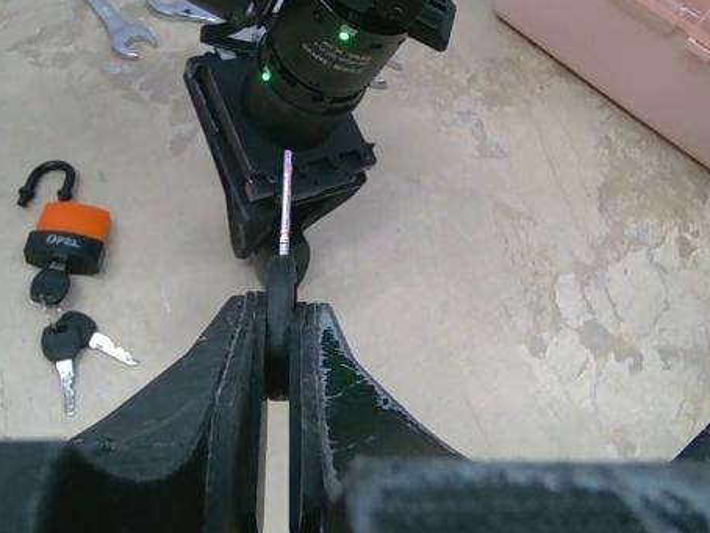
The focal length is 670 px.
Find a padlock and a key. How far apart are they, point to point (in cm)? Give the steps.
Padlock: pixel (68, 239), depth ~ 41.4 cm
Key: pixel (63, 344), depth ~ 39.2 cm
Gap in the image plane ~ 6.0 cm
Depth gap = 41.4 - 39.2 = 2.2 cm
Distance = sqrt(gap in the image plane**2 + depth gap**2) = sqrt(6.0**2 + 2.2**2) = 6.4 cm
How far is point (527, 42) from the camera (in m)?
0.64
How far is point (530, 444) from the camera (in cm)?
41.4
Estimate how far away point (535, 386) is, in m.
0.44
